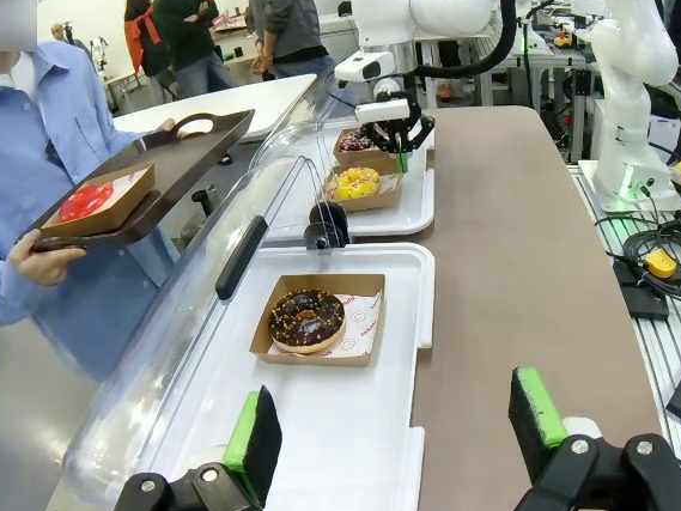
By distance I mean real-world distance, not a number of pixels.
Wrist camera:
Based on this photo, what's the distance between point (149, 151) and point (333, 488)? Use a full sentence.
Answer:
The direct distance between point (149, 151) and point (333, 488) works out to 67.7 cm.
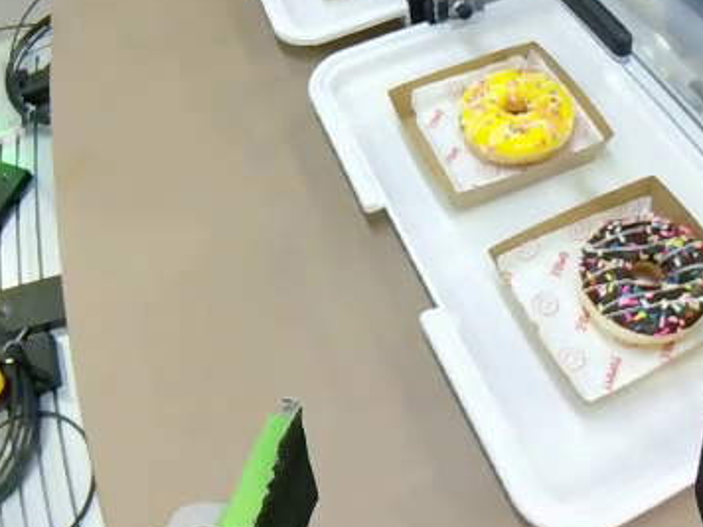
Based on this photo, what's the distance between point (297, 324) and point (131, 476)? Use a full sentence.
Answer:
The direct distance between point (297, 324) and point (131, 476) works out to 16.2 cm.
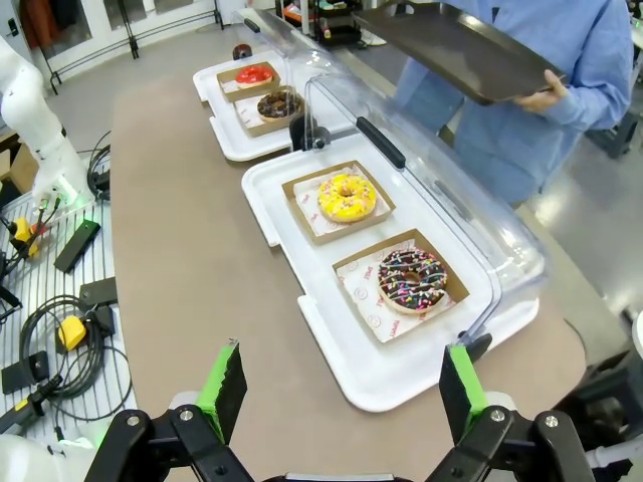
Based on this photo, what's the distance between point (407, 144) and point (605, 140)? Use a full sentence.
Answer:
The direct distance between point (407, 144) and point (605, 140) works out to 283.1 cm.
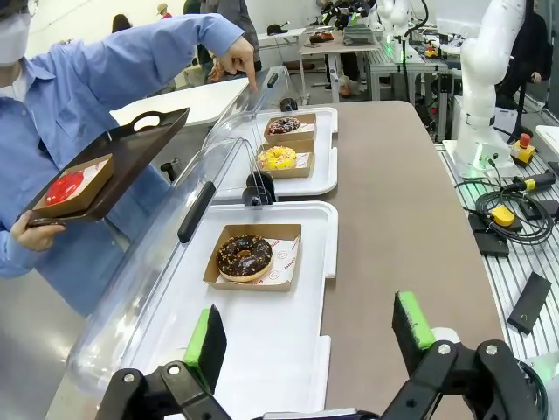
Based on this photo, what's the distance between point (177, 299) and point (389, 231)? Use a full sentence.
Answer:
The direct distance between point (177, 299) and point (389, 231) works out to 38.4 cm.
